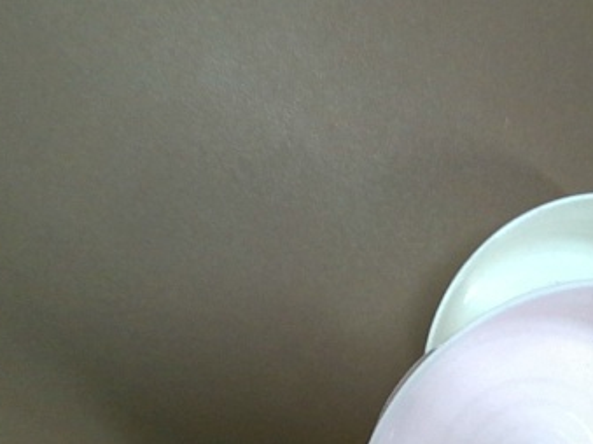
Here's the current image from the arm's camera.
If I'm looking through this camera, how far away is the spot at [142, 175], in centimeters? 24.4 centimeters
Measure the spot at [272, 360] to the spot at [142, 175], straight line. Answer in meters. 0.078 meters
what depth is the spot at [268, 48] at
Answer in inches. 9.6 inches
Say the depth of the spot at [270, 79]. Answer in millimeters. 244 millimeters
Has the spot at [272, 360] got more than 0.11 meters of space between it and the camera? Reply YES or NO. YES
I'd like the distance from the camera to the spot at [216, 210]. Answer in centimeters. 24.4 centimeters
